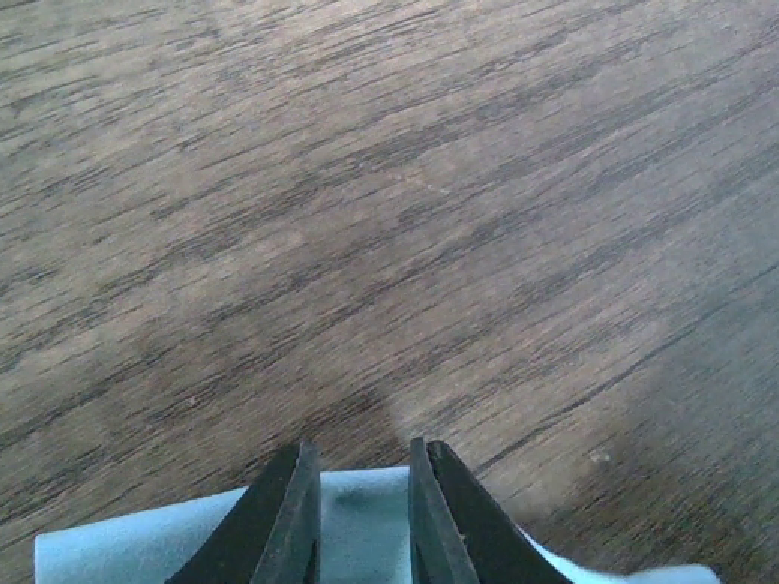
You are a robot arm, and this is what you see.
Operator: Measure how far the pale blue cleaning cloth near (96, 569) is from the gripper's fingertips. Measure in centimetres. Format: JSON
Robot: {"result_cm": 4.3}
